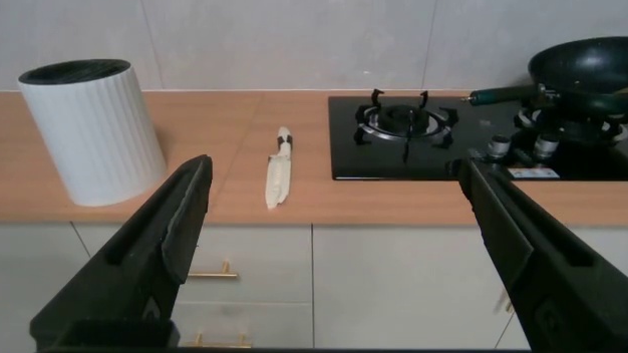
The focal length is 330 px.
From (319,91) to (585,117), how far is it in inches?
24.50

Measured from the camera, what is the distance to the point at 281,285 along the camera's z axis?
0.637 m

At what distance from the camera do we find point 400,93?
93.6 cm

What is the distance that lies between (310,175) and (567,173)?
18.68 inches

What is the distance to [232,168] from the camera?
2.018 feet

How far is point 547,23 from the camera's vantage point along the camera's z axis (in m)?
0.863

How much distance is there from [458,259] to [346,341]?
0.352 m

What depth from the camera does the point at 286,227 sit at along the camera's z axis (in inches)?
20.94

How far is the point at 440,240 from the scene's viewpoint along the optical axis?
0.572m

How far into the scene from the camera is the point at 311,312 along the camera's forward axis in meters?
0.704

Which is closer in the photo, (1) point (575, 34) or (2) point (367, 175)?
(2) point (367, 175)

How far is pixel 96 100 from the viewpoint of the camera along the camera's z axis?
1.570 ft

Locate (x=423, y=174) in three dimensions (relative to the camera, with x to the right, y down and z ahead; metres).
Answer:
(0.197, -0.003, 0.588)

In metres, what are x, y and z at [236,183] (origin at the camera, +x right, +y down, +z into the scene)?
(-0.139, 0.012, 0.582)

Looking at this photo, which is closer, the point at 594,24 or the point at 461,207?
the point at 461,207

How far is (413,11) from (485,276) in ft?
2.179

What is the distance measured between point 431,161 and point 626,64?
56.0 centimetres

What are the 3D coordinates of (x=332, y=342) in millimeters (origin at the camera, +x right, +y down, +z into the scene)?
(44, 396, 777)

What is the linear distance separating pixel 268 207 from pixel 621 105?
679 millimetres

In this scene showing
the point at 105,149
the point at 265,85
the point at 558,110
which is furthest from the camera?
the point at 265,85

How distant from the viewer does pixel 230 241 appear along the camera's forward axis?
550 millimetres

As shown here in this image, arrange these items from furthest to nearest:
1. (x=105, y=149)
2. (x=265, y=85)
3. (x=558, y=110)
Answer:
(x=265, y=85) > (x=558, y=110) > (x=105, y=149)
